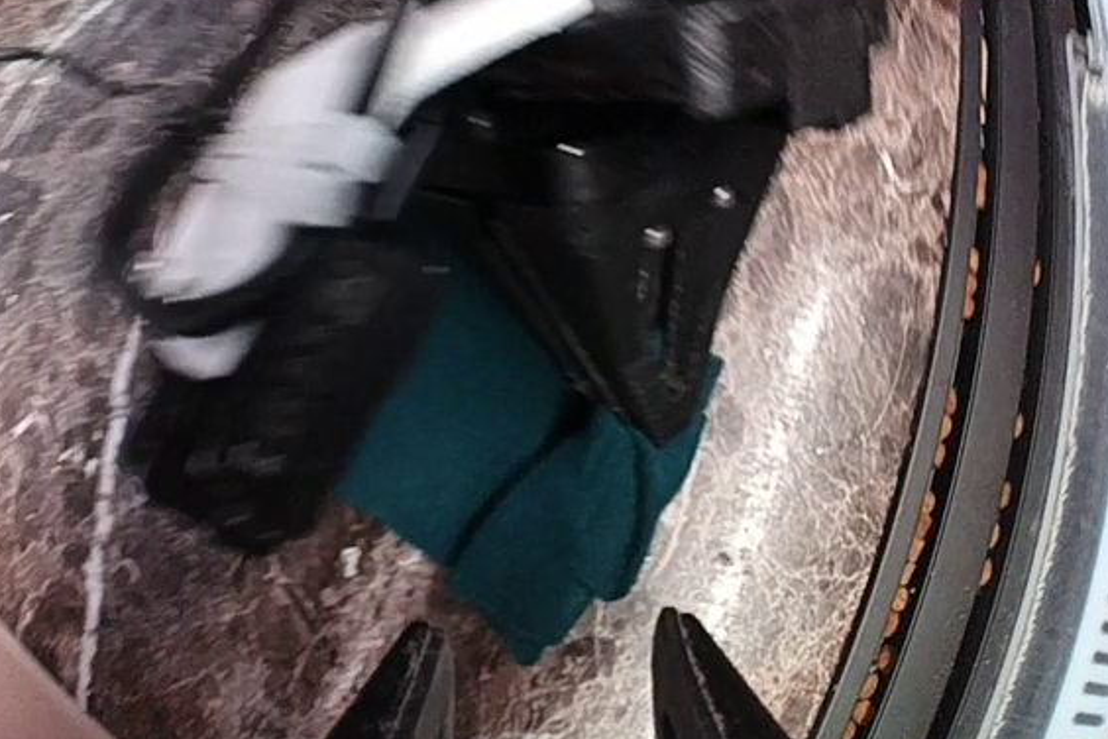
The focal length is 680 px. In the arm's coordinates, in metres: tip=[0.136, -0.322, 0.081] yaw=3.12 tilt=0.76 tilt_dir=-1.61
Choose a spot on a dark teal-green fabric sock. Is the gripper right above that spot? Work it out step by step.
Dark teal-green fabric sock: pixel (529, 492)
Where the gripper would land: (547, 598)
Error right in the image ~ -0.004 m
Error up in the image ~ 0.026 m
Image right, in the arm's axes = (cos(yaw), sin(yaw)) = (cos(3.12), sin(3.12)) = (-1.000, 0.022)
Image up, in the arm's axes = (-sin(yaw), cos(yaw)) = (-0.022, -1.000)
Move = error right * image right + error up * image up = -0.004 * (-1.000, 0.022) + 0.026 * (-0.022, -1.000) = (0.003, -0.026) m
Target = tip + move = (0.136, -0.322) + (0.003, -0.026) = (0.139, -0.348) m
Distance to move = sqrt(0.003**2 + (-0.026)**2) = 0.026 m
Lined up (within 0.02 m)? 0.026 >= 0.02, so no
